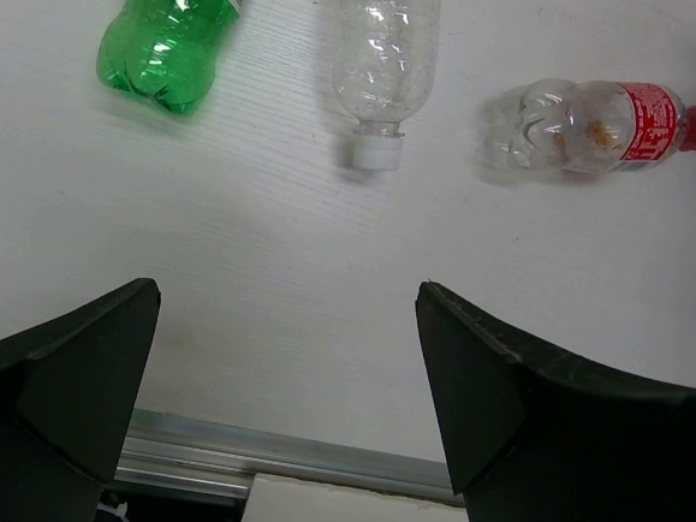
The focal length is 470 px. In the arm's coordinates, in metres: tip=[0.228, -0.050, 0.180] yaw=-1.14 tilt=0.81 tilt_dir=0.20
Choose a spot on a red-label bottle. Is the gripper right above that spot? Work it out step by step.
Red-label bottle: at (582, 125)
Where the gripper would land: (237, 237)
Offset right in the picture ≈ 0.218 m
Offset up in the picture ≈ 0.072 m
Picture right, in the arm's axes = (cos(yaw), sin(yaw)) = (cos(-1.14), sin(-1.14)) = (0.418, -0.909)
Picture up, in the arm's axes = (-sin(yaw), cos(yaw)) = (0.909, 0.418)
Move = offset right · picture right + offset up · picture up = 0.218 · (0.418, -0.909) + 0.072 · (0.909, 0.418) = (0.157, -0.168) m
Target = tip + move = (0.228, -0.050) + (0.157, -0.168) = (0.385, -0.218) m
Distance to move = √(0.157² + (-0.168)²) = 0.230 m
Lined up (within 0.02 m)? 0.230 ≥ 0.02, so no
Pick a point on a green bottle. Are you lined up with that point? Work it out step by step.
Green bottle: at (173, 29)
Where the gripper would land: (237, 237)
Offset right in the picture ≈ -0.036 m
Offset up in the picture ≈ 0.116 m
Picture right, in the arm's axes = (cos(yaw), sin(yaw)) = (cos(-1.14), sin(-1.14)) = (0.418, -0.909)
Picture up, in the arm's axes = (-sin(yaw), cos(yaw)) = (0.909, 0.418)
Move = offset right · picture right + offset up · picture up = -0.036 · (0.418, -0.909) + 0.116 · (0.909, 0.418) = (0.090, 0.081) m
Target = tip + move = (0.228, -0.050) + (0.090, 0.081) = (0.318, 0.031) m
Distance to move = √(0.090² + 0.081²) = 0.121 m
Lined up (within 0.02 m)? 0.121 ≥ 0.02, so no
